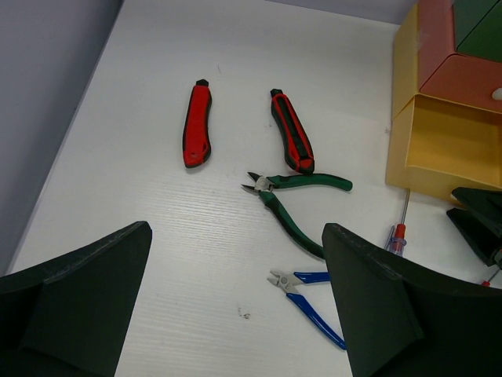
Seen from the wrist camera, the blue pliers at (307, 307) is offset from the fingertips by 7.8 cm to the right.
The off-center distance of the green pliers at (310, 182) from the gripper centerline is 9.2 cm to the right.
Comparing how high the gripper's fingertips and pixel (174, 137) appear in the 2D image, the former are lower.
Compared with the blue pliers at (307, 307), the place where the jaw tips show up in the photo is higher.
